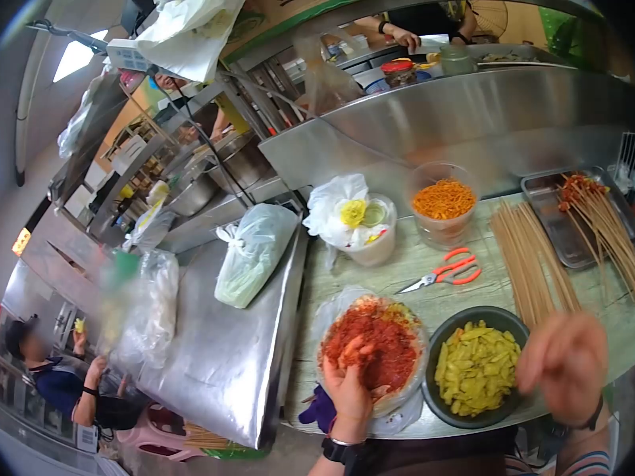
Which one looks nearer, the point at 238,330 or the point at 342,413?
the point at 342,413

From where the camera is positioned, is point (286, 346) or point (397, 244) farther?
point (397, 244)

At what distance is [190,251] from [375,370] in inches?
32.94

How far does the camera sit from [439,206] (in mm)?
468

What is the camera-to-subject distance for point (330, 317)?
0.52m

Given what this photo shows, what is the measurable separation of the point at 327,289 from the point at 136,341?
586 millimetres

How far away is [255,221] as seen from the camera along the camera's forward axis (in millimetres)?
555

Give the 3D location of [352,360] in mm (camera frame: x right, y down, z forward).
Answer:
(56, 190, 345)

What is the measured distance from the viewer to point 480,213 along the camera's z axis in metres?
0.54

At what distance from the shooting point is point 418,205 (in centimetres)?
51.0

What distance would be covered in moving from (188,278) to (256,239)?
1.698 ft

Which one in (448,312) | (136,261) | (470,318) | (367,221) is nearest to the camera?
(470,318)

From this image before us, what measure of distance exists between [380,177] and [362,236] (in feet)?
0.63

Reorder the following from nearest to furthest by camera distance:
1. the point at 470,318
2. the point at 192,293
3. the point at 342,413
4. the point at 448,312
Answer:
the point at 342,413, the point at 470,318, the point at 448,312, the point at 192,293

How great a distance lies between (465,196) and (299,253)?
1.408 feet

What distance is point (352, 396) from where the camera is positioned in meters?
0.31

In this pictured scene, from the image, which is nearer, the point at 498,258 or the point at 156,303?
the point at 498,258

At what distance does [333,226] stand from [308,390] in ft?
1.22

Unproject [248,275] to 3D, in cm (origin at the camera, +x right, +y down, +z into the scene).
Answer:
(-15.6, 8.4, 53.5)

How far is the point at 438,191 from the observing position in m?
0.50

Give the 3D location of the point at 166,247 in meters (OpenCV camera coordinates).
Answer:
(-0.648, 0.031, 0.909)

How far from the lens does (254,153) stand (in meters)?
0.62

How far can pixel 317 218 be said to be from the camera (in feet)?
1.76
